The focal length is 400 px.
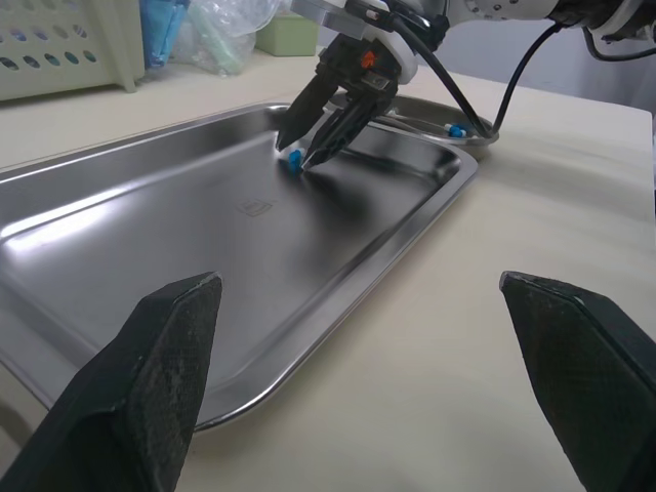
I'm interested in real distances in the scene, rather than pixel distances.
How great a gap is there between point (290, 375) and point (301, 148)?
24.5 cm

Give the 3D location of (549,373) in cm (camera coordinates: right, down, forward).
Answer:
(4.4, 2.6, 8.1)

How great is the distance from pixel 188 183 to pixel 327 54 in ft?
0.460

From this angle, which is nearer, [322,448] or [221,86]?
[322,448]

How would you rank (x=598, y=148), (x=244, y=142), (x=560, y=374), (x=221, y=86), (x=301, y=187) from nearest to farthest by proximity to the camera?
1. (x=560, y=374)
2. (x=301, y=187)
3. (x=244, y=142)
4. (x=598, y=148)
5. (x=221, y=86)

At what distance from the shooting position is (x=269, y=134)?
36.4 cm

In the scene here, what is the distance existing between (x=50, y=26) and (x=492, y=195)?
0.413 metres

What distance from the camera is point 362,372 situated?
16.3 cm

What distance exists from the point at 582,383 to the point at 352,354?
10.8 centimetres

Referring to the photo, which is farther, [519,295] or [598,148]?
[598,148]

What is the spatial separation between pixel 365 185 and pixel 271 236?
0.097m

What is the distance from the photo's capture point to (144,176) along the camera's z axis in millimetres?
275

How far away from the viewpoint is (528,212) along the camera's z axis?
0.955 ft

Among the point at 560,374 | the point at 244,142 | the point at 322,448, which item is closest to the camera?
the point at 560,374

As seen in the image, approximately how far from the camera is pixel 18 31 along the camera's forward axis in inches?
13.62

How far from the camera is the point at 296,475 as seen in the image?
0.418 feet

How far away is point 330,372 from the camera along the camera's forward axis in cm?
16.1

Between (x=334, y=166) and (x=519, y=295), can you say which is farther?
(x=334, y=166)

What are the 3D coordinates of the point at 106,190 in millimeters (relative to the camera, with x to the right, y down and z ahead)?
(-142, -35, 255)

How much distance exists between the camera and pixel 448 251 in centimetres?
24.1

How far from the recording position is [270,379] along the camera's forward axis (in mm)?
124

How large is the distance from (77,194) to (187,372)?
8.49 inches

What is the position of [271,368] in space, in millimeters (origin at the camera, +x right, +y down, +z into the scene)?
(-19, 39, 128)
